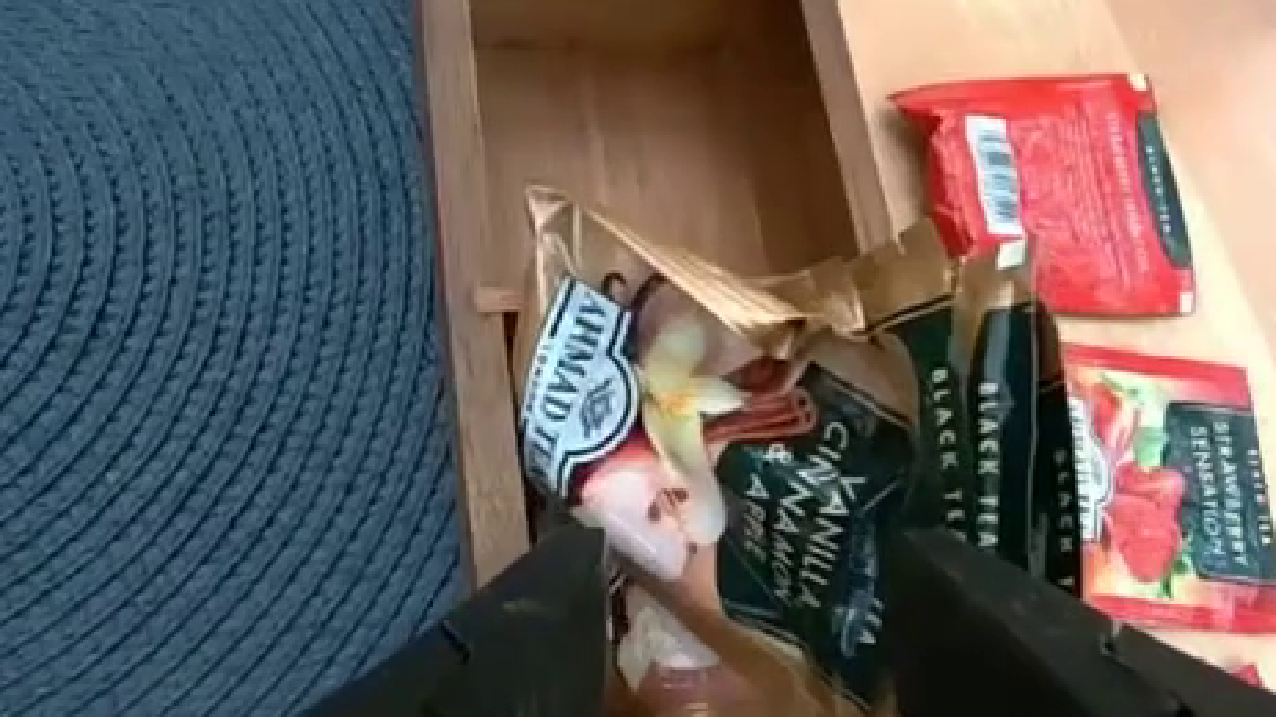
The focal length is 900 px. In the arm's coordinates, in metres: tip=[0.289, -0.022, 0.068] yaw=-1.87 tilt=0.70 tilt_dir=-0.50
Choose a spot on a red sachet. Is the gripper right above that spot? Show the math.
Red sachet: pixel (1048, 153)
Going straight down, the gripper lands at: (718, 566)
Offset right in the image ~ 0.097 m
Offset up in the image ~ 0.110 m
Image right, in the arm's axes = (cos(yaw), sin(yaw)) = (cos(-1.87), sin(-1.87)) = (-0.295, -0.956)
Image up, in the arm's axes = (-sin(yaw), cos(yaw)) = (0.956, -0.295)
Move = offset right * image right + offset up * image up = 0.097 * (-0.295, -0.956) + 0.110 * (0.956, -0.295) = (0.077, -0.125) m
New position = tip + move = (0.289, -0.022) + (0.077, -0.125) = (0.366, -0.147) m
Length of the move = sqrt(0.077**2 + (-0.125)**2) = 0.147 m
Lined up (within 0.02 m)? 0.147 >= 0.02, so no
